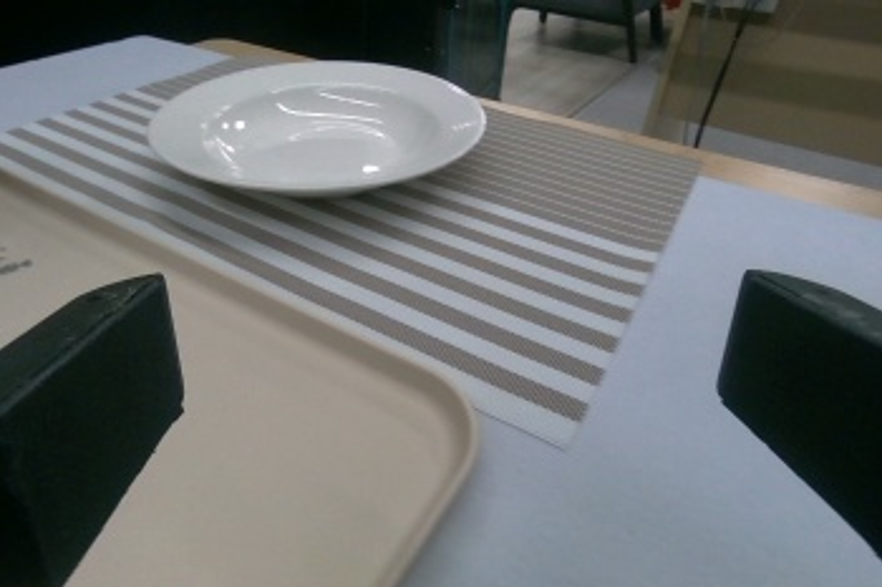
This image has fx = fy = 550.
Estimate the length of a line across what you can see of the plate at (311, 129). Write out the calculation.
True size: about 20.5 cm
Edge pixels: (149, 128), (482, 128)
Size in pixels = 482 - 149 = 333 px
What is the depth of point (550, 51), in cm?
318.7
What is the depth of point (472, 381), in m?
0.228
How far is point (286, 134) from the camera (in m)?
0.399
